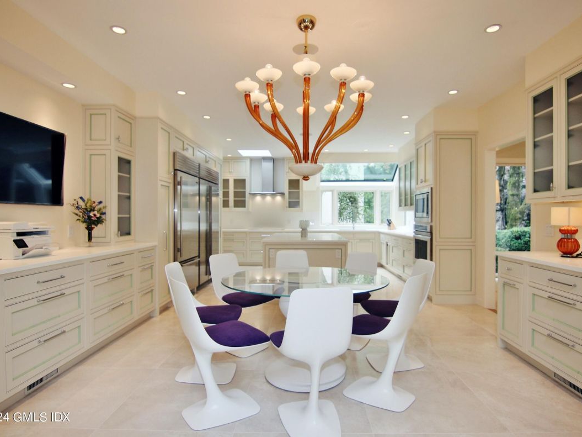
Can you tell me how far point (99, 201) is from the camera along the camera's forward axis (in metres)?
3.56

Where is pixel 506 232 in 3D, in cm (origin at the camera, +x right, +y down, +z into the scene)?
(468, 30, 691)

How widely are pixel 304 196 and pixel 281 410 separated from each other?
6.20 metres

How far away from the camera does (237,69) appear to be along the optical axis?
322cm

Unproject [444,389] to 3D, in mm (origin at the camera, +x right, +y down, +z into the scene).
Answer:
(1057, 1172, 2210)

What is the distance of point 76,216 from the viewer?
3.43 metres

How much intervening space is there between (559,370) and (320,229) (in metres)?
5.80

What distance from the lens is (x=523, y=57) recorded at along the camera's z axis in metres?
2.88

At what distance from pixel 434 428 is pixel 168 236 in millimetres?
3550

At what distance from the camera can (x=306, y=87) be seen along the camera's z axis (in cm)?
230

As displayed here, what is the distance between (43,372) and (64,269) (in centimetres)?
68

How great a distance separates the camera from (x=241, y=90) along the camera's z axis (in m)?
2.43

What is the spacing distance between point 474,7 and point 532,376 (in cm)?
268

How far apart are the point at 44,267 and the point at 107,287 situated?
29.4 inches

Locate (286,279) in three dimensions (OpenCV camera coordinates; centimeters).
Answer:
(-3, 48, 255)

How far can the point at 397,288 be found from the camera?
17.1 feet

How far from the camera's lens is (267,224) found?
8.03 meters

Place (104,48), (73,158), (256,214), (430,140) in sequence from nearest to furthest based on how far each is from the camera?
(104,48), (73,158), (430,140), (256,214)

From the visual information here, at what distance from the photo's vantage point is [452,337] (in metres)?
3.15

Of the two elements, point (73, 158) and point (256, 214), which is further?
point (256, 214)

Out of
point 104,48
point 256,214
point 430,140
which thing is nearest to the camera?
point 104,48

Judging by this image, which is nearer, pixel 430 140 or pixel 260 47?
pixel 260 47

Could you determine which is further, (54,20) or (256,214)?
(256,214)
